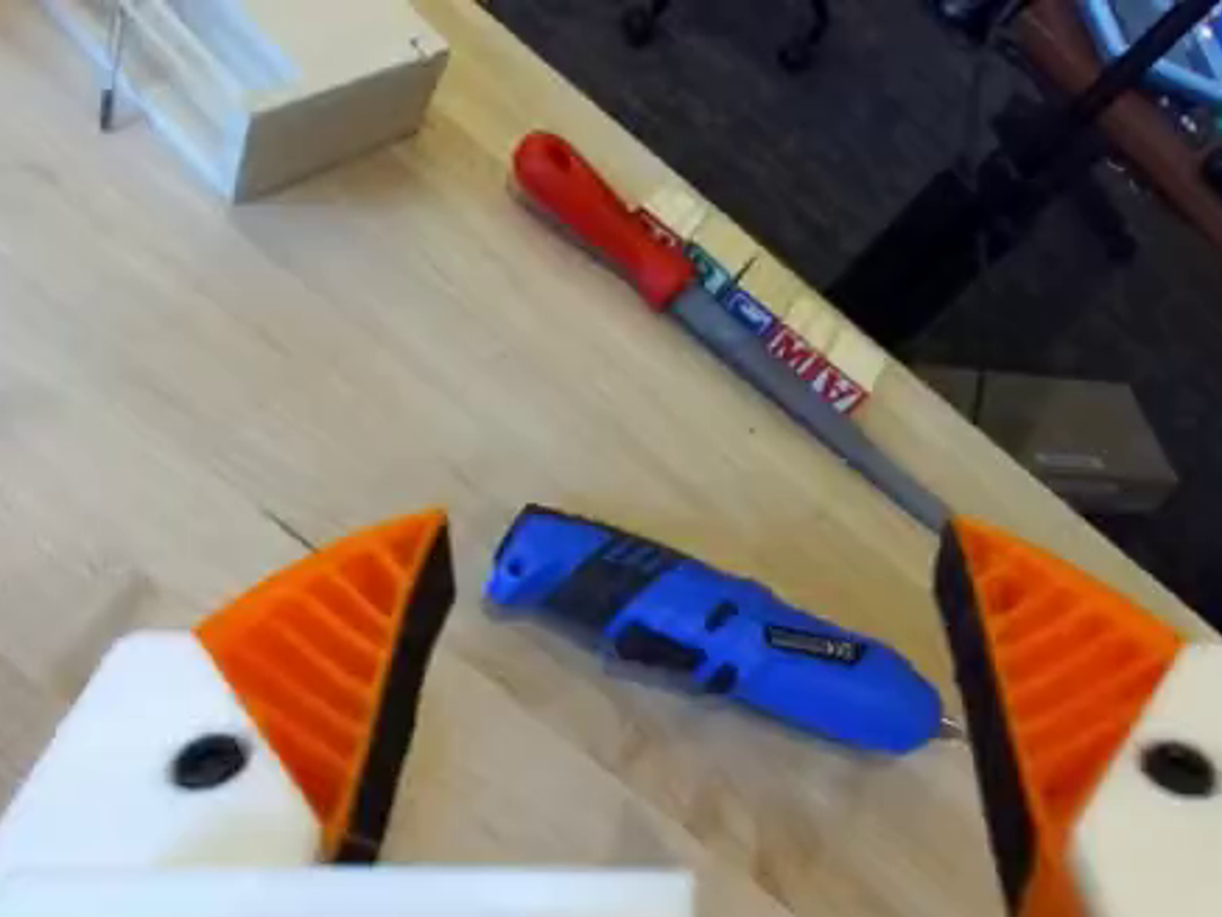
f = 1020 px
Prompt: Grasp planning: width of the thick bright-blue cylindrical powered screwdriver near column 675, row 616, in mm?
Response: Approx. 48 mm

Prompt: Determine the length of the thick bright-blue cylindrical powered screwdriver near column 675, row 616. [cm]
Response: Approx. 20.4 cm

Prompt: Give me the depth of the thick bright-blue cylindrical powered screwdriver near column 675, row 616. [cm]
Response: Approx. 39.2 cm

